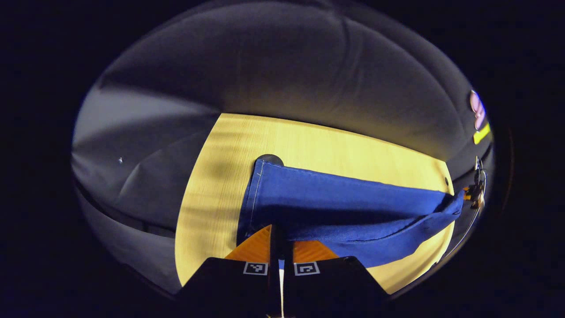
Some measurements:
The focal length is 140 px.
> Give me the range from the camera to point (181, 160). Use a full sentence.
From the lens, point (181, 160) is about 47.8 cm away.
